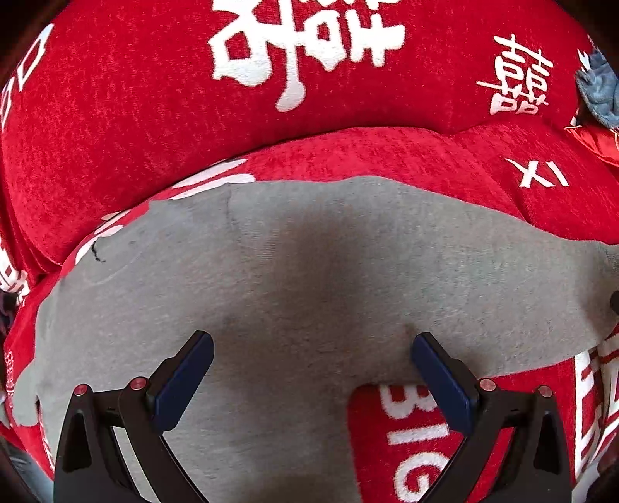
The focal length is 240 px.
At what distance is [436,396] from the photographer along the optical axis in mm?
77

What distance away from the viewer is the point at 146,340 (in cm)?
13.7

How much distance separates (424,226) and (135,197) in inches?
12.85

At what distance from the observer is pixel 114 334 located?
14.6 cm

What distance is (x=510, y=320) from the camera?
0.345ft

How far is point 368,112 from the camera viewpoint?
0.218 metres

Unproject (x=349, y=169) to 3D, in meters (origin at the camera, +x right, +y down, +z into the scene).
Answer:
(0.034, -0.086, 0.202)

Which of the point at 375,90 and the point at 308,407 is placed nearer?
the point at 308,407

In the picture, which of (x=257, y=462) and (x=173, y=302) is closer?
(x=257, y=462)

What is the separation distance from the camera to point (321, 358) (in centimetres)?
11.5

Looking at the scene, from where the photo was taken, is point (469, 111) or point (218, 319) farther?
point (469, 111)

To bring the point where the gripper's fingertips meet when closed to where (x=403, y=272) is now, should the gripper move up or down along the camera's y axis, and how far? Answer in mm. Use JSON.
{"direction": "up", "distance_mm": 30}

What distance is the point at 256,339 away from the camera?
0.411 feet

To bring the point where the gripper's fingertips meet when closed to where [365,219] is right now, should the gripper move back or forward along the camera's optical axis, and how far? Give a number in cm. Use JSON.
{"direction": "forward", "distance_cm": 2.0}

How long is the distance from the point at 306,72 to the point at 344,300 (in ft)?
0.640

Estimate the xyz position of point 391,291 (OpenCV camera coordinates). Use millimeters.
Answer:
(44, 15, 125)

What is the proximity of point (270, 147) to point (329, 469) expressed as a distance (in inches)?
11.53

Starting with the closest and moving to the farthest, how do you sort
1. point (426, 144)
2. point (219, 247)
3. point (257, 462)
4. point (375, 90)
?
point (257, 462)
point (219, 247)
point (375, 90)
point (426, 144)

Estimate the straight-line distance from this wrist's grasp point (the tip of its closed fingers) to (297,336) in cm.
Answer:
1.1

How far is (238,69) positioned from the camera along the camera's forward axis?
0.148 metres

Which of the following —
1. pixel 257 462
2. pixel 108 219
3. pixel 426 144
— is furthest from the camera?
pixel 108 219

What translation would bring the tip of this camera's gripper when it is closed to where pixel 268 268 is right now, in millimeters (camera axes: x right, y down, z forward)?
(-27, -32, 17)

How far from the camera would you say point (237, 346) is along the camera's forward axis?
0.125 metres

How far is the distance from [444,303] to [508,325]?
4.9cm

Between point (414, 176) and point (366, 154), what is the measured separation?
0.176 feet

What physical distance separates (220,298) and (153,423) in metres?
0.098

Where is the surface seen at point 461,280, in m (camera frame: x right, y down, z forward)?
(0.090, 0.010, 0.123)
